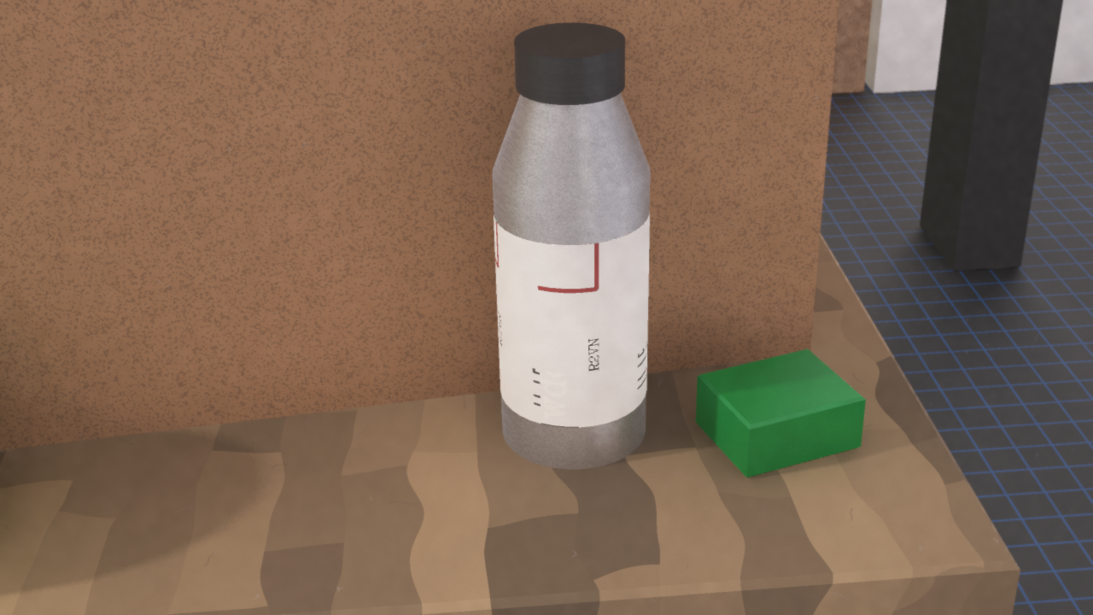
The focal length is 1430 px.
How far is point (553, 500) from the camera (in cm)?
41.2
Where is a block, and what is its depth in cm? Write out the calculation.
Pixel: (779, 412)
Opposite edges: (703, 430), (858, 393)
Apparent size = √((858 − 703)² + (430 − 393)²) = 159 px
True size ≈ 4.8 cm
Depth = focal length × true size / apparent size = 1430 × 4.8 / 159 = 43.2 cm
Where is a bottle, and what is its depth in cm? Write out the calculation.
Pixel: (572, 253)
Opposite edges: (571, 23), (571, 468)
Apparent size = 468 − 23 = 445 px
True size ≈ 13.0 cm
Depth = focal length × true size / apparent size = 1430 × 13.0 / 445 = 41.8 cm
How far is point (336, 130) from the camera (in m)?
0.412
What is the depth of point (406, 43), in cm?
40.4
